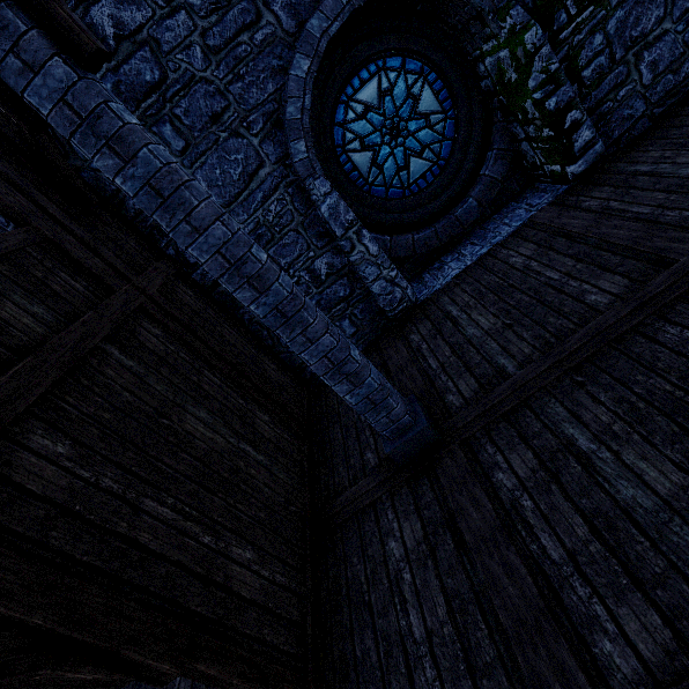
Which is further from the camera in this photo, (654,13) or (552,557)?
(654,13)

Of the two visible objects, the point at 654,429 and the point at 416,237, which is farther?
the point at 416,237

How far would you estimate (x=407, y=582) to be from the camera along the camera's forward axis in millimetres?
3105

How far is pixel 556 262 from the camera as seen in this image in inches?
181

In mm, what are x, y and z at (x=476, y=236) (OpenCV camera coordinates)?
(2342, -1912, 6446)

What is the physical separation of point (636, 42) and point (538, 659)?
702cm

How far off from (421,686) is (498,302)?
3988 mm

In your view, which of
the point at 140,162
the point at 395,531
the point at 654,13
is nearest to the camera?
the point at 140,162

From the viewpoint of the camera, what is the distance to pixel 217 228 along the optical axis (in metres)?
2.73

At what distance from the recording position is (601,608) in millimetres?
2188

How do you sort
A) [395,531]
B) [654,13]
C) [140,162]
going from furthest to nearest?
[654,13] → [395,531] → [140,162]

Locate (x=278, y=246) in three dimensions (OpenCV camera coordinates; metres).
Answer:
(-0.98, -1.46, 5.54)

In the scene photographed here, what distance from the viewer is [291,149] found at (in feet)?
16.1

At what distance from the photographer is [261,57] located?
14.8 ft

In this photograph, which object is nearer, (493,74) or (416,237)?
(493,74)

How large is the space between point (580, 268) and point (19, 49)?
16.8ft

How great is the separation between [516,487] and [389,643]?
1570mm

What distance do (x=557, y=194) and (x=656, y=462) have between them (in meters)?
4.56

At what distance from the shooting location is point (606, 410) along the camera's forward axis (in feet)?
9.69

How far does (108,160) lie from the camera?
8.09 ft

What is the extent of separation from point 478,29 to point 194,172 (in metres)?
4.23

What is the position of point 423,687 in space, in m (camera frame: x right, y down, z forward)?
(0.54, 2.34, 2.53)

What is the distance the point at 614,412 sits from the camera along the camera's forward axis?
2.91 m
